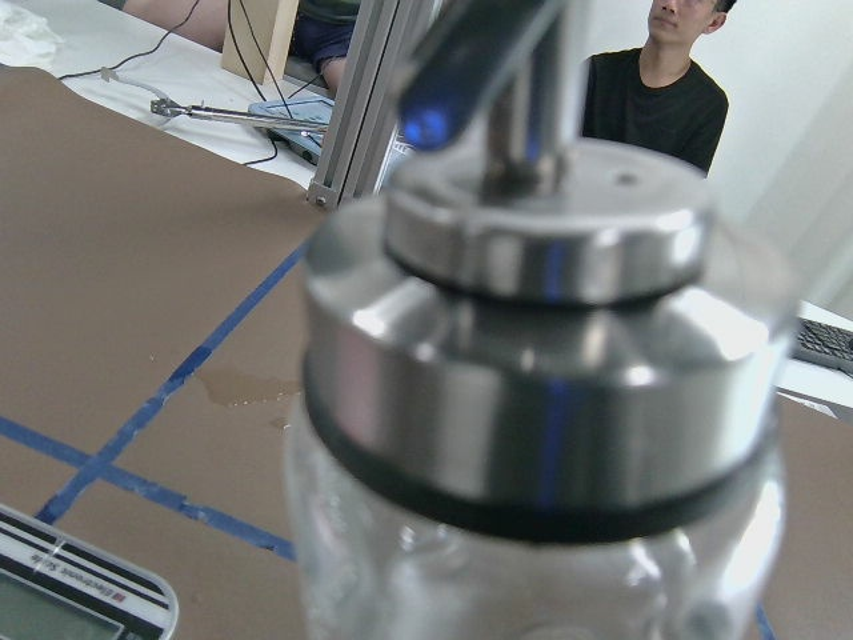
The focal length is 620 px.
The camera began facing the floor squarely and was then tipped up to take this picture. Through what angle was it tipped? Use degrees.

58°.

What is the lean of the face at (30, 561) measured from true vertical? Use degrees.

89°.

